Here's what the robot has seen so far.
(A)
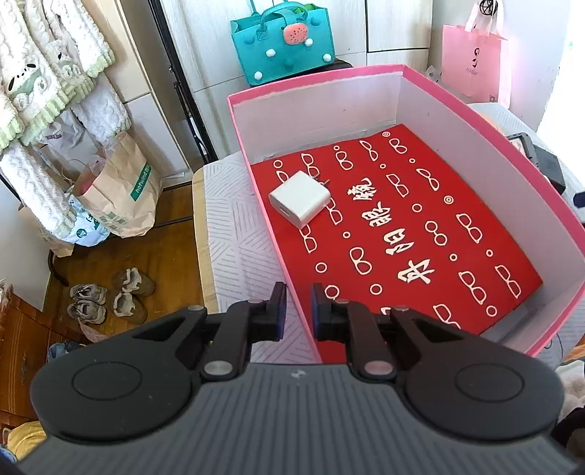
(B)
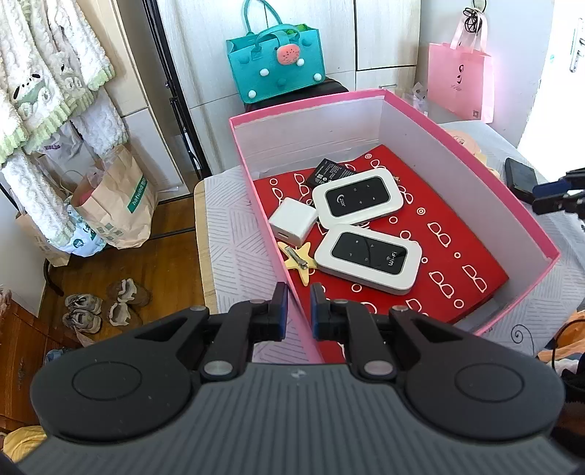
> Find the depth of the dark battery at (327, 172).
about 34.0 cm
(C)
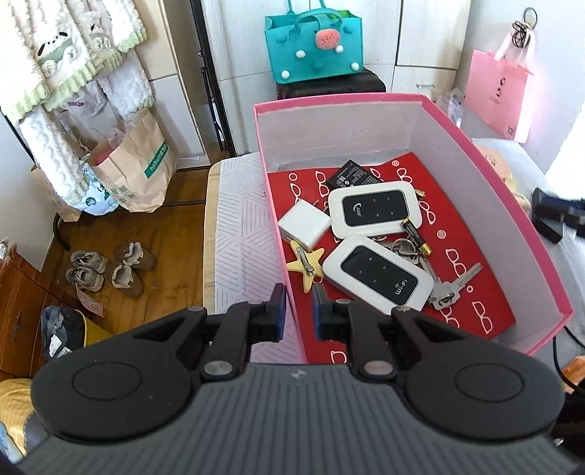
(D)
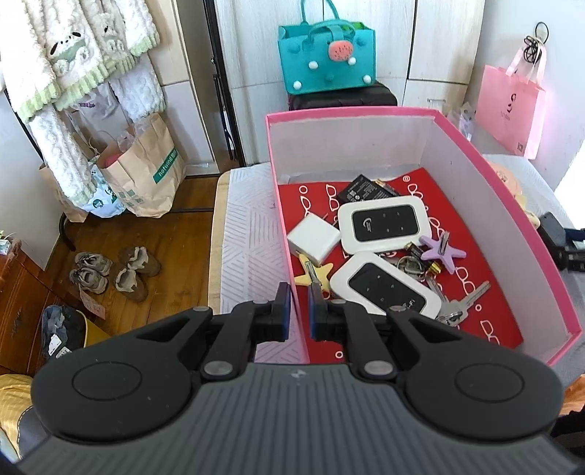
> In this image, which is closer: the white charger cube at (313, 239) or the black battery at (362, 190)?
the white charger cube
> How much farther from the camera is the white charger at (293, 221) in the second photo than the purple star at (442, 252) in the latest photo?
4.5 cm
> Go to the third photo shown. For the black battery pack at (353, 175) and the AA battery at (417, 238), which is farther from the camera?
the black battery pack
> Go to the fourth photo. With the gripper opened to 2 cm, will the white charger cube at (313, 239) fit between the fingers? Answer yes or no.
no
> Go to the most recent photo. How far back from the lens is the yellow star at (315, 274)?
about 24.3 cm
